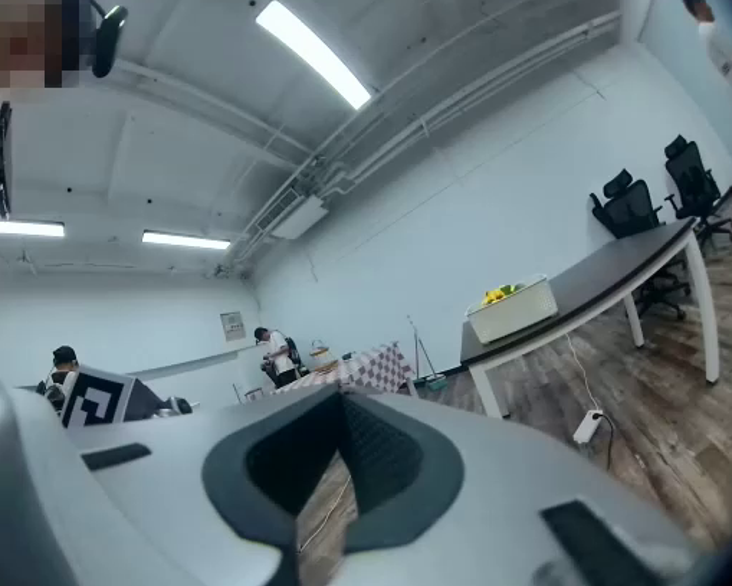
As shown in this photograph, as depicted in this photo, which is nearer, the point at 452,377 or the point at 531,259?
the point at 531,259

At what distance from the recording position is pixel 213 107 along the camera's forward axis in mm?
1414

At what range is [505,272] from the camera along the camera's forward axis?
7.365 feet

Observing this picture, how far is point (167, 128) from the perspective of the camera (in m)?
1.27

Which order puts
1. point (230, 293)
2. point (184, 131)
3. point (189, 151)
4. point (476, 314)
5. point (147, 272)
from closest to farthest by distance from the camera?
point (476, 314) → point (184, 131) → point (189, 151) → point (147, 272) → point (230, 293)

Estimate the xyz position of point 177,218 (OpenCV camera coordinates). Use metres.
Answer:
(-2.677, -1.037, 2.320)

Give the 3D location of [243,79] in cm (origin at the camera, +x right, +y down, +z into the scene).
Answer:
(-113.5, -206.1, 133.0)

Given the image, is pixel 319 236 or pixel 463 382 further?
pixel 319 236

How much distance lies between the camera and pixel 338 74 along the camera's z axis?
1207 mm

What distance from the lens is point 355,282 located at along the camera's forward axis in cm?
313.7

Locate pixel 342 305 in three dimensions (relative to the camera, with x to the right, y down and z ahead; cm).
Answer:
(-34.4, 19.8, 326.8)

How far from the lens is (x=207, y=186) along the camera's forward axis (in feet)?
7.21

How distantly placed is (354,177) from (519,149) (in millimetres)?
2048

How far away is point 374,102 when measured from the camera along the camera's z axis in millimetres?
2202

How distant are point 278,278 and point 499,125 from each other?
420.5 centimetres

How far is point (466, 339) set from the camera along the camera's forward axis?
1040 millimetres

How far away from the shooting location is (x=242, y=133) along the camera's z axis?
181.5 centimetres

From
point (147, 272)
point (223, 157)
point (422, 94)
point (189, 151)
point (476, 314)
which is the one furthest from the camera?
point (147, 272)

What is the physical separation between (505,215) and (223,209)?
12.351 ft

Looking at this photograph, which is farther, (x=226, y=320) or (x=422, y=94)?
(x=226, y=320)

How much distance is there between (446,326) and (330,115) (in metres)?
3.00

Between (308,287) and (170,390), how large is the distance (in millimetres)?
2788

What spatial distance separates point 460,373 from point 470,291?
1.00 meters
